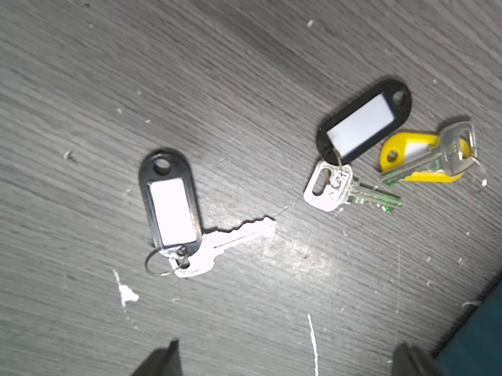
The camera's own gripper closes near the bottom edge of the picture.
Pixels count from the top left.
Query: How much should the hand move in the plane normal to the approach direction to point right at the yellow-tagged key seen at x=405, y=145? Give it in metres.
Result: right by 0.062, up by 0.026
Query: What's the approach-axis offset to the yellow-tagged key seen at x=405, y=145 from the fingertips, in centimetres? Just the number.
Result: 9.2
